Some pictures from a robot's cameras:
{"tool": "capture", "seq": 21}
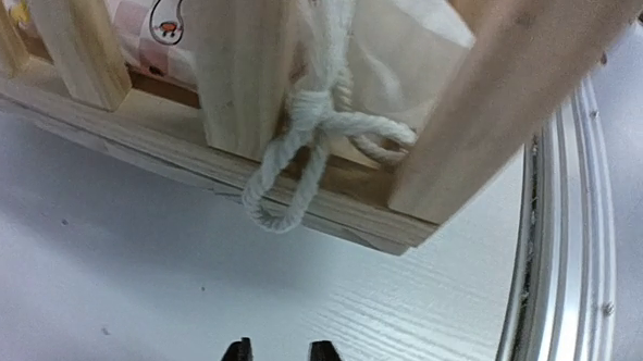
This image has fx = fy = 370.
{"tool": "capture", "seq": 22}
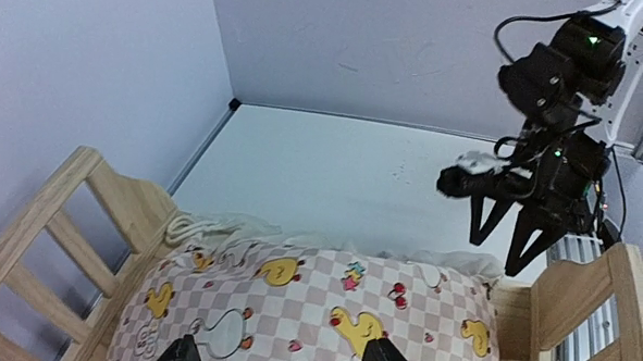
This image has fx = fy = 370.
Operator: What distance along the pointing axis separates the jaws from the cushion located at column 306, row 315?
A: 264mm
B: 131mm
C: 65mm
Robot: B: 131mm
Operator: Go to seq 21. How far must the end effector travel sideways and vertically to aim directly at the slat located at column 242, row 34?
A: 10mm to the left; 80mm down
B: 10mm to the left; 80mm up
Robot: B: 10mm to the left; 80mm up
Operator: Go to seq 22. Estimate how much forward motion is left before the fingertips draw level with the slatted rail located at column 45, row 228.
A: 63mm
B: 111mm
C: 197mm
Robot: C: 197mm
